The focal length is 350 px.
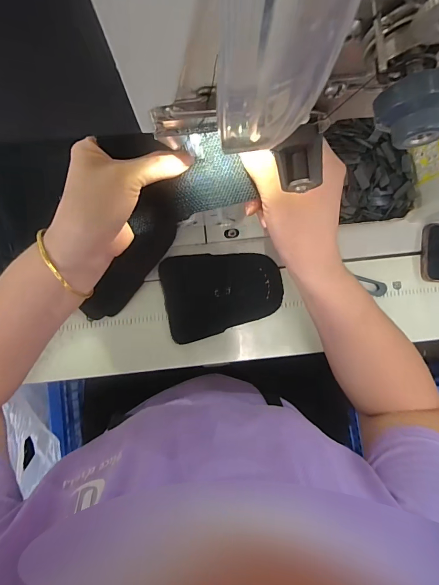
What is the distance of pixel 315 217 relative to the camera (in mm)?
265

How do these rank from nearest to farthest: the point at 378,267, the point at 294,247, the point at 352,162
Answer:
the point at 294,247 → the point at 352,162 → the point at 378,267

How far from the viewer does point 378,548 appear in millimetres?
256

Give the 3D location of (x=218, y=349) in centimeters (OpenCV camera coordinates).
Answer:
(-0.2, 7.2, 44.9)

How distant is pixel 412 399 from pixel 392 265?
0.19 meters

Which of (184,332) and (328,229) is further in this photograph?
(184,332)

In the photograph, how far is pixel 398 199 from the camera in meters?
0.43

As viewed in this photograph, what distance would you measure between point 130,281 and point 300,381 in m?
0.27

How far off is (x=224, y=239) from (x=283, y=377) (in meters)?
0.22

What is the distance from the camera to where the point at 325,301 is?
295 mm

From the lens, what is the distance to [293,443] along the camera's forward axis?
0.30 meters

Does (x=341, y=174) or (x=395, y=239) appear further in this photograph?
(x=395, y=239)

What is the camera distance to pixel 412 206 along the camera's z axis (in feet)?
1.40

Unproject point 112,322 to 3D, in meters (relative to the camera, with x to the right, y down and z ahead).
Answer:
(-0.135, 0.038, 0.447)

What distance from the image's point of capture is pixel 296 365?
503mm

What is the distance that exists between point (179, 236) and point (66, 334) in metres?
0.19

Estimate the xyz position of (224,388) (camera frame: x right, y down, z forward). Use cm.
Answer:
(0.8, 14.1, 51.8)

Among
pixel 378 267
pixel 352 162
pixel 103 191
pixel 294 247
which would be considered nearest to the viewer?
pixel 103 191

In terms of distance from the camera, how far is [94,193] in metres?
0.24

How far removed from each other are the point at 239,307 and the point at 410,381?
20.4 centimetres

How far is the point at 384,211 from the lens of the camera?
42.7 cm

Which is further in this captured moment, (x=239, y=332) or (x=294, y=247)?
(x=239, y=332)

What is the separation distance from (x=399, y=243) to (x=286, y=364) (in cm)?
22.8
